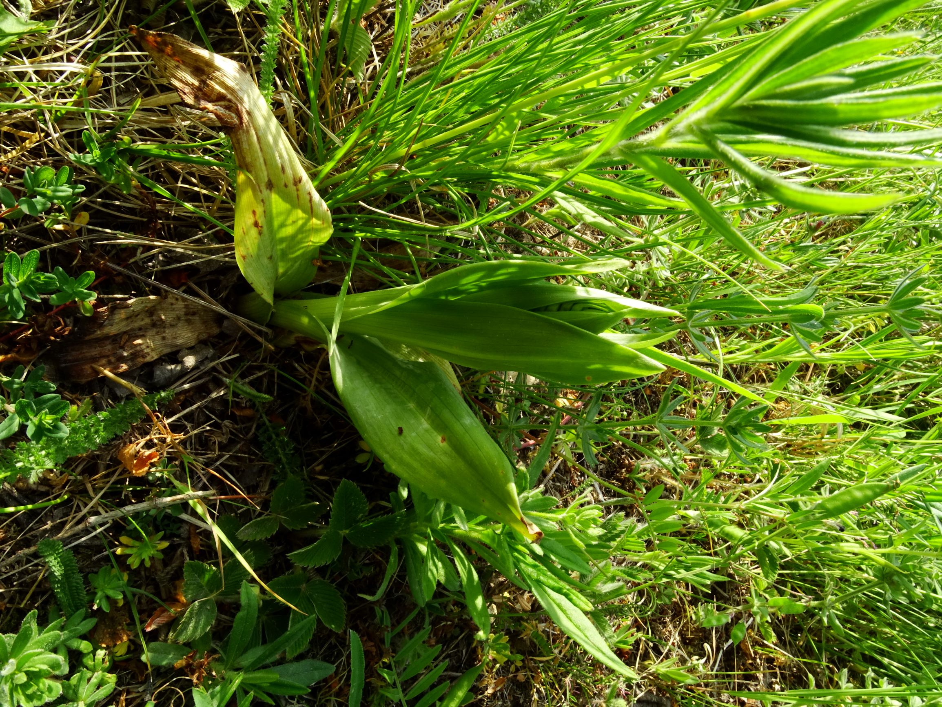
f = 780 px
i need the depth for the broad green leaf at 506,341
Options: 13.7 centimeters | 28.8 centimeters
28.8 centimeters
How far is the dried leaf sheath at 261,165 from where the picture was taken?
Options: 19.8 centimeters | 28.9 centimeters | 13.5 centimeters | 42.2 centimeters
28.9 centimeters
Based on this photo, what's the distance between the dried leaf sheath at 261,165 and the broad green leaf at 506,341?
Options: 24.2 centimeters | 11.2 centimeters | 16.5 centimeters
11.2 centimeters
